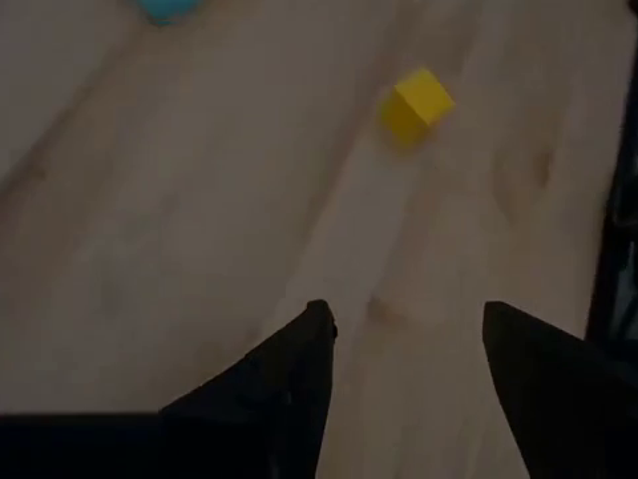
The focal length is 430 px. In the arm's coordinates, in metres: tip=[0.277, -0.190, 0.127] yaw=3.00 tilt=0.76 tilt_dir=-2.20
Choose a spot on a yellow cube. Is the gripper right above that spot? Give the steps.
Yellow cube: at (419, 101)
Where the gripper would land: (293, 350)
Error right in the picture ≈ 0.060 m
Error up in the picture ≈ 0.143 m
Picture right, in the arm's axes = (cos(yaw), sin(yaw)) = (cos(3.00), sin(3.00)) = (-0.990, 0.141)
Picture up, in the arm's axes = (-sin(yaw), cos(yaw)) = (-0.141, -0.990)
Move = error right × picture right + error up × picture up = 0.060 × (-0.990, 0.141) + 0.143 × (-0.141, -0.990) = (-0.080, -0.133) m
Goal = tip + move = (0.277, -0.190) + (-0.080, -0.133) = (0.197, -0.323) m
Length of the move = √((-0.080)² + (-0.133)²) = 0.155 m
Lined up (within 0.02 m)? 0.155 ≥ 0.02, so no
